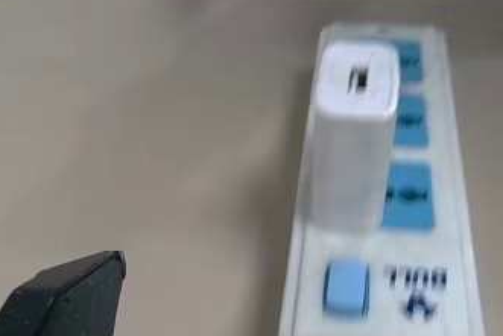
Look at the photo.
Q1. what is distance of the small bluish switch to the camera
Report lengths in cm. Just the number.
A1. 15.4

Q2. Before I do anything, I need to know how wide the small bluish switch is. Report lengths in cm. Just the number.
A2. 1.1

